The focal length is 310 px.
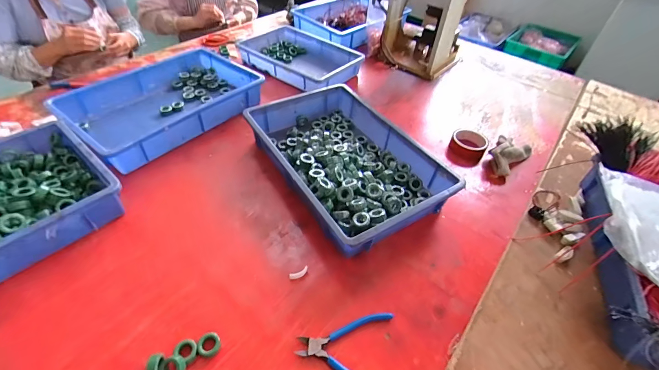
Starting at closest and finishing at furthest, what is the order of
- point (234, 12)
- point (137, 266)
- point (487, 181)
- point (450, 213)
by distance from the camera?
point (137, 266) → point (450, 213) → point (487, 181) → point (234, 12)

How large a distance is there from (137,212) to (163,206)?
0.05 m

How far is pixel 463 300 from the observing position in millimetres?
516

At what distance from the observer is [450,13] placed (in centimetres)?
91.7

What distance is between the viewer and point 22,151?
63.3cm

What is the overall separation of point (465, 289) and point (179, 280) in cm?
48.0

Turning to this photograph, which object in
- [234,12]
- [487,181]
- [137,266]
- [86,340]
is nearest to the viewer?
[86,340]

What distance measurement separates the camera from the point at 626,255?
49.1 cm

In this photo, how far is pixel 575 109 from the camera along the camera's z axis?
0.97 meters

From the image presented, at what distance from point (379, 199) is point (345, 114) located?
335mm

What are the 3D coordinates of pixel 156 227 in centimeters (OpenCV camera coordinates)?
(-32.1, 8.0, 57.7)

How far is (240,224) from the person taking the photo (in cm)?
58.9

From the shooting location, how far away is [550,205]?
2.109 ft

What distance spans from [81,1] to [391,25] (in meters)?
1.04

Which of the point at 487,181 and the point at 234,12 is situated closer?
the point at 487,181

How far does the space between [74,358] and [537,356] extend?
0.66 m

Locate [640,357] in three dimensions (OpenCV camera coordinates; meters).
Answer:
(0.453, 0.252, 0.453)

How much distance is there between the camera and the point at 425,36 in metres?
1.16

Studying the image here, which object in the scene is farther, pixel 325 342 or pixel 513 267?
pixel 513 267

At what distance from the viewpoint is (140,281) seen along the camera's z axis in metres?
0.51

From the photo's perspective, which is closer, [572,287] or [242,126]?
[572,287]

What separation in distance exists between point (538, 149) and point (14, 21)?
1605mm

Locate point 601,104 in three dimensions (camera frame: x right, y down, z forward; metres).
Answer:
(0.882, -0.261, 1.006)
